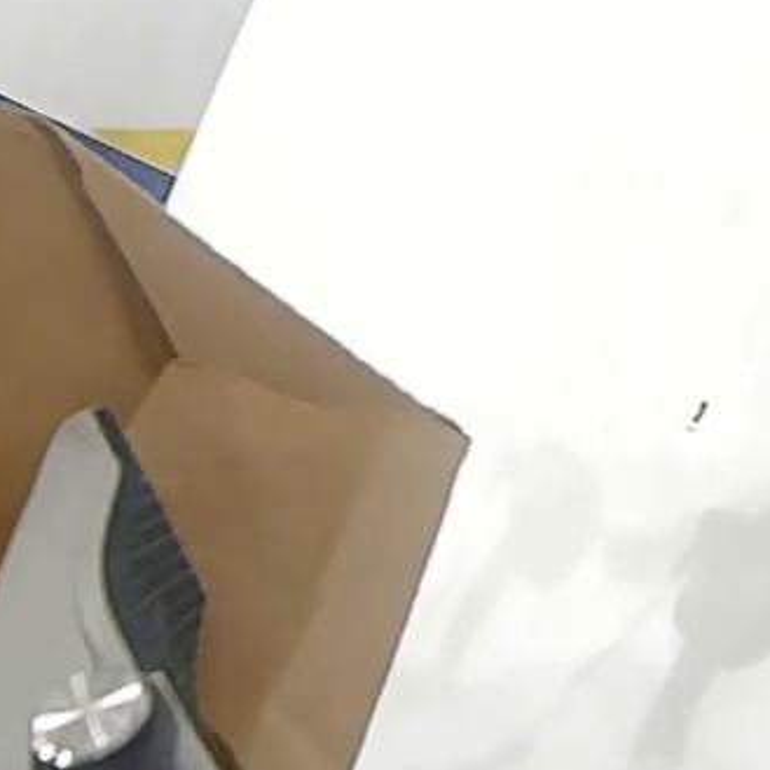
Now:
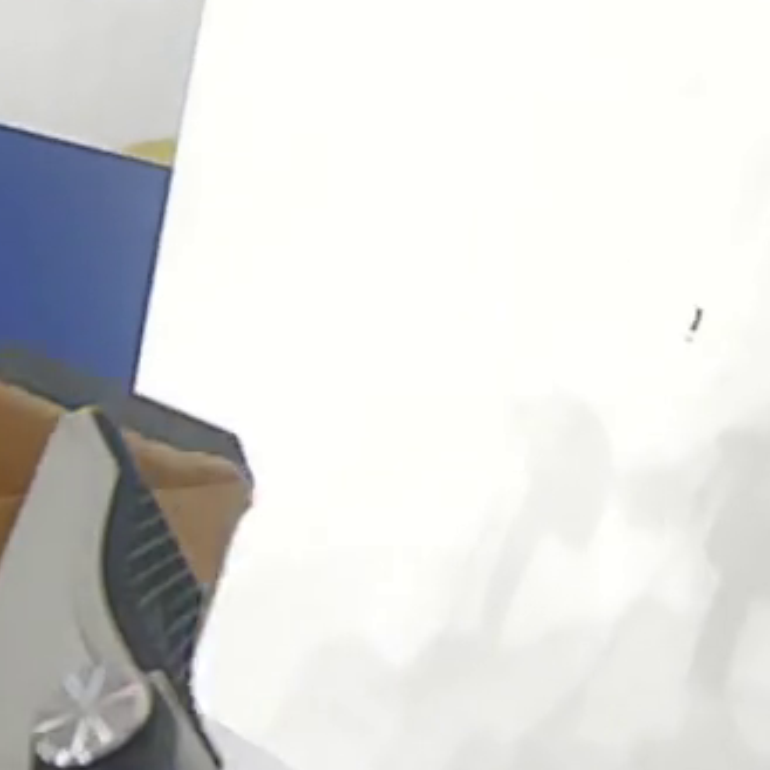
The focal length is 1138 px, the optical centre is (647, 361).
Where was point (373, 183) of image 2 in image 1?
[395, 217]
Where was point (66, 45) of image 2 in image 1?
[45, 19]
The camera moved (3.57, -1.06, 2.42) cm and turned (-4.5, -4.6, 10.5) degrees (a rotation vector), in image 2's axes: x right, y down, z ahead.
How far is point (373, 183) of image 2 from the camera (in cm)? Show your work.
Same point in image 1: (395, 217)
Lens distortion: small
With the camera's turn undone = (395, 217) rotated by (4.5, 4.6, -10.5) degrees = (457, 169)
Shift in x = 457 - 373 = 84 px
Pixels from centre = 457 - 647 = -190 px
Depth = (focal length * move right - pixels from centre * move ahead) / shift = (1138 * 3.57 - (-190) * 2.42) / 84 = (4062.66 - (-459.8)) / 84 = 4522.46 / 84 = 53.8 cm
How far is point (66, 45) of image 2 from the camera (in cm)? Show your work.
Same point in image 1: (45, 19)
Lens distortion: too large to triangulate
Depth by eye ~ 328.9 cm
